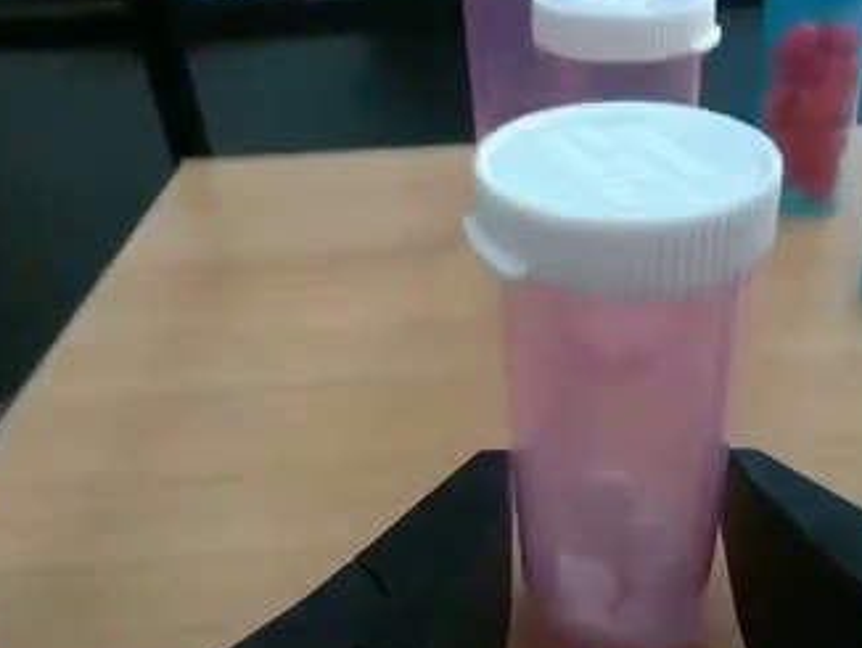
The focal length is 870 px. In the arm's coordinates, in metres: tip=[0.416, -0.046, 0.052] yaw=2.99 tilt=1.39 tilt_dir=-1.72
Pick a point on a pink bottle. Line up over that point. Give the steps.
Pink bottle: at (622, 382)
Going straight down, the gripper lands at: (640, 494)
Error right in the image ≈ -0.005 m
Error up in the image ≈ -0.020 m (as if seen from straight overhead; perspective puts the point's pixel above the landing spot)
Image right, in the arm's axes = (cos(yaw), sin(yaw)) = (cos(2.99), sin(2.99)) = (-0.989, 0.151)
Image up, in the arm's axes = (-sin(yaw), cos(yaw)) = (-0.151, -0.989)
Move = error right × image right + error up × image up = -0.005 × (-0.989, 0.151) + (-0.020) × (-0.151, -0.989) = (0.008, 0.019) m
New position = tip + move = (0.416, -0.046) + (0.008, 0.019) = (0.424, -0.027) m
Distance to move = √(0.008² + 0.019²) = 0.021 m
Already lined up (within 0.02 m)? 0.021 ≥ 0.02, so no
